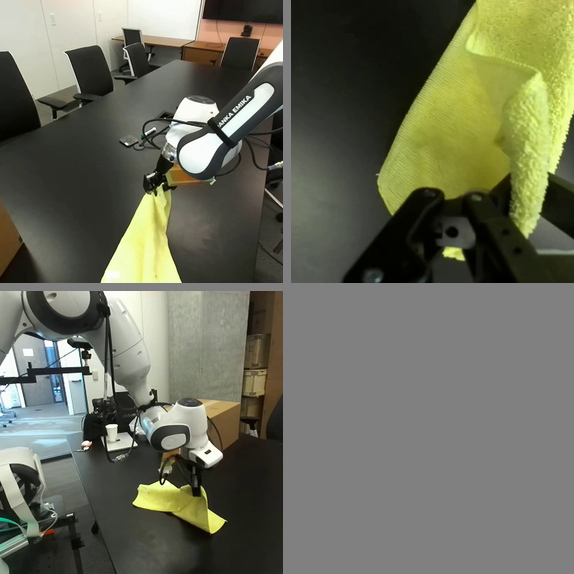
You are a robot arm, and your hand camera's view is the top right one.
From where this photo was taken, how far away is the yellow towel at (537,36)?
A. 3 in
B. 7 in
B.
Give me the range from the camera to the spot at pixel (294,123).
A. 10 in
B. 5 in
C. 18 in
A.
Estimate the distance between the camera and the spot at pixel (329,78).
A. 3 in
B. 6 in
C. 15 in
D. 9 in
D.
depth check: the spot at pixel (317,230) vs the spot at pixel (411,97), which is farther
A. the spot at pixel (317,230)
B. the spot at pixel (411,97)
A.
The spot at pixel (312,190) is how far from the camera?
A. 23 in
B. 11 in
B.
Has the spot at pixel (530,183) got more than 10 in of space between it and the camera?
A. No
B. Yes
A.
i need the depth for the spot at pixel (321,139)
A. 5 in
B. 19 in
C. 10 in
C.
